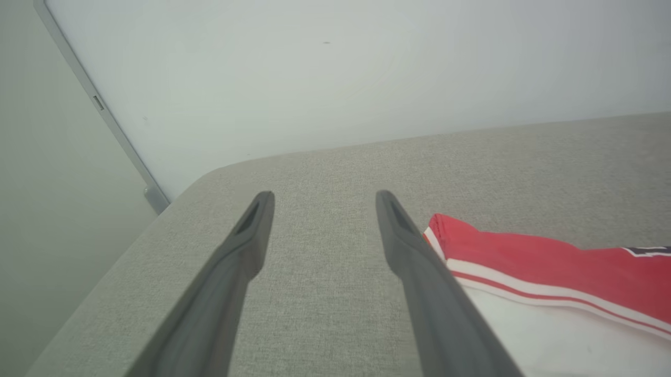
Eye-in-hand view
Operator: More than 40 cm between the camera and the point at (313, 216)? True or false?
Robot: False.
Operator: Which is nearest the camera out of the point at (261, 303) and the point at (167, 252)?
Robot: The point at (261, 303).
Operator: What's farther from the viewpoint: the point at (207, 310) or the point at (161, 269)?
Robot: The point at (161, 269).
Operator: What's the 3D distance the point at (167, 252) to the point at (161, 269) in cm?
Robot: 2.8 cm.
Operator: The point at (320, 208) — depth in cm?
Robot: 32.1 cm.
